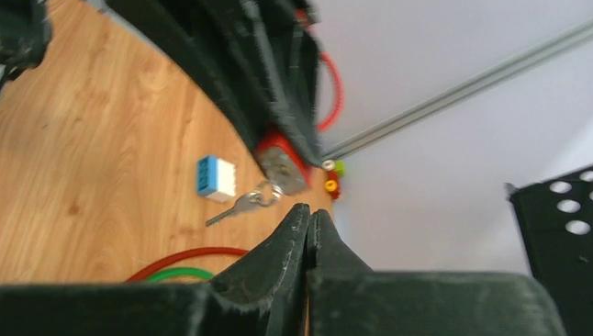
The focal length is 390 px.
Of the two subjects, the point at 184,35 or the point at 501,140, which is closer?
the point at 184,35

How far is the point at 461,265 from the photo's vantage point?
2.505 feet

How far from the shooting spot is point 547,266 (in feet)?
1.566

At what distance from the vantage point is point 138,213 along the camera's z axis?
0.571 m

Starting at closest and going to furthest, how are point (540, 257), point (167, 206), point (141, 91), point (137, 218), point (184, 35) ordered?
point (184, 35), point (540, 257), point (137, 218), point (167, 206), point (141, 91)

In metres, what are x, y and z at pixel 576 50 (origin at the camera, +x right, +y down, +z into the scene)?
(0.596, -0.251, 0.787)

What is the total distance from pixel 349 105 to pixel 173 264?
566 mm

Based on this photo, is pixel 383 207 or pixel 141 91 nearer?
pixel 141 91

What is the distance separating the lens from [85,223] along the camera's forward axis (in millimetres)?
508

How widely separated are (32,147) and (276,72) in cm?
42.8

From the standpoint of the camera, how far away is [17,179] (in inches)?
18.44

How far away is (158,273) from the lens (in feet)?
1.811

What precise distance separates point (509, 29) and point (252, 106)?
0.776 m

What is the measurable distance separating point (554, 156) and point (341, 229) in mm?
502

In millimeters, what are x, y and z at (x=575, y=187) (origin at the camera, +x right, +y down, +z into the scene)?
(407, 29, 543)

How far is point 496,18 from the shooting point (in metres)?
0.761

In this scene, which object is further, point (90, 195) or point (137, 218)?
point (137, 218)

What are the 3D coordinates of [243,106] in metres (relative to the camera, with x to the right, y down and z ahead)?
(-0.028, -0.033, 0.212)

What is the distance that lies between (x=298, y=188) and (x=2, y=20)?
1.146 ft

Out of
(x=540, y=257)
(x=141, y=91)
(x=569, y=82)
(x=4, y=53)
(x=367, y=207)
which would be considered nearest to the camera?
(x=4, y=53)

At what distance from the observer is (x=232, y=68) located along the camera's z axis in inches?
8.42

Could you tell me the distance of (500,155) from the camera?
803mm

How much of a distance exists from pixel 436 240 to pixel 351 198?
0.857 ft
